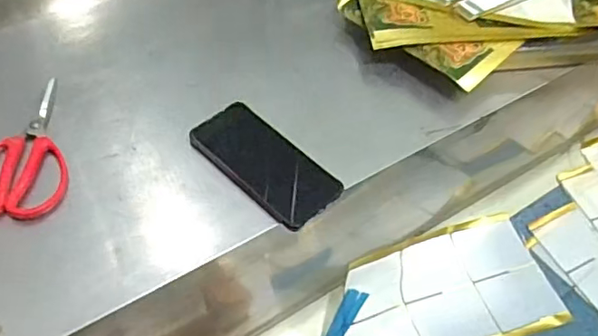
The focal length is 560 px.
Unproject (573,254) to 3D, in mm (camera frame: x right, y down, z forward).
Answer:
(478, 150, 1016)

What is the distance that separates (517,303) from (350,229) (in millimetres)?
302

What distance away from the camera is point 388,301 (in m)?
0.896

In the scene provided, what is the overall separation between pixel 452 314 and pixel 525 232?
22.4cm

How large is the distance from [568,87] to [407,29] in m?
0.636

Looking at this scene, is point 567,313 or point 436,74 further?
point 567,313

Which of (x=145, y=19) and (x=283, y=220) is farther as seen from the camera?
(x=145, y=19)

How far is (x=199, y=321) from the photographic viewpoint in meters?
0.779

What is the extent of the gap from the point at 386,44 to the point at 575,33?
24.5 cm

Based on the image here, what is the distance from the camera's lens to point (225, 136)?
59.8cm

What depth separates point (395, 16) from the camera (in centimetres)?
69.9

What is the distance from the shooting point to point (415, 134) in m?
0.641

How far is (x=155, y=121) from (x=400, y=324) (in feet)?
1.694

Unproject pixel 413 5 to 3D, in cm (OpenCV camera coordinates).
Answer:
(14.3, -20.4, 71.6)

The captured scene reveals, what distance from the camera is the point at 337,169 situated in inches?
23.26

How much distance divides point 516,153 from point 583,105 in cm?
19.0

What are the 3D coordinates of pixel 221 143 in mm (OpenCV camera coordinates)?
(-82, -26, 592)

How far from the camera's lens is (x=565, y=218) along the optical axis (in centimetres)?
105.7

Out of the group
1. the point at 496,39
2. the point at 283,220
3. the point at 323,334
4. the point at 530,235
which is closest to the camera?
the point at 283,220

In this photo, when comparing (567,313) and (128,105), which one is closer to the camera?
(128,105)

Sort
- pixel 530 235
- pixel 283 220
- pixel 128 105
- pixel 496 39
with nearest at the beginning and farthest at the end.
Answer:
pixel 283 220 < pixel 128 105 < pixel 496 39 < pixel 530 235

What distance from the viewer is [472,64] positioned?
0.665 metres

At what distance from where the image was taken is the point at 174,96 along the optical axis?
2.080 feet
